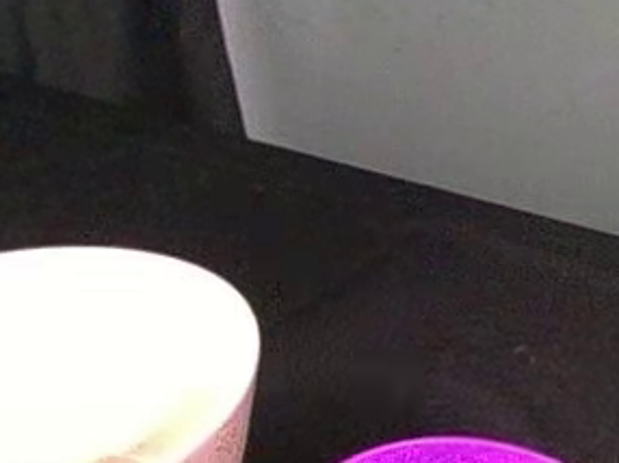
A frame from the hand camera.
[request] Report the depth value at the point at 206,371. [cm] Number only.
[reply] 26.1
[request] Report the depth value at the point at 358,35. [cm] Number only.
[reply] 87.2
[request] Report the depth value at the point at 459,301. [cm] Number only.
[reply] 38.1
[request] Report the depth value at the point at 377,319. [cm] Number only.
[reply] 37.5
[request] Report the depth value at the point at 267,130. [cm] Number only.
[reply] 101.6
